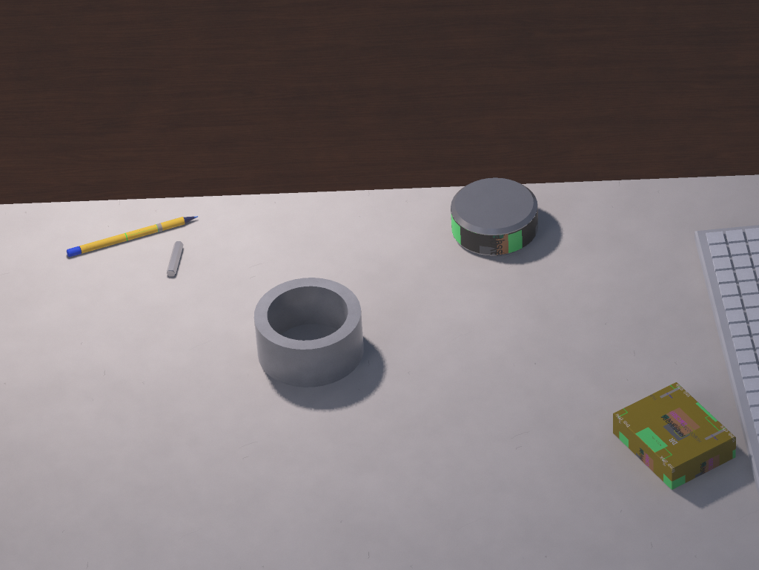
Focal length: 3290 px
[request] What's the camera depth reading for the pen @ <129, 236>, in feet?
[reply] about 10.6 ft
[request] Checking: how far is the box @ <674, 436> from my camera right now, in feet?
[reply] about 9.7 ft
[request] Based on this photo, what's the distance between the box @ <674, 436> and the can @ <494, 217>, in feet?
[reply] about 1.1 ft
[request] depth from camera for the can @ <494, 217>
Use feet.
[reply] about 10.5 ft
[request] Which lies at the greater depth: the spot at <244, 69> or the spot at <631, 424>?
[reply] the spot at <244, 69>
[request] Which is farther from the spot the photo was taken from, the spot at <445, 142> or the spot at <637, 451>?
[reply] the spot at <445, 142>
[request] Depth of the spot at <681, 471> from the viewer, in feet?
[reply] about 9.7 ft
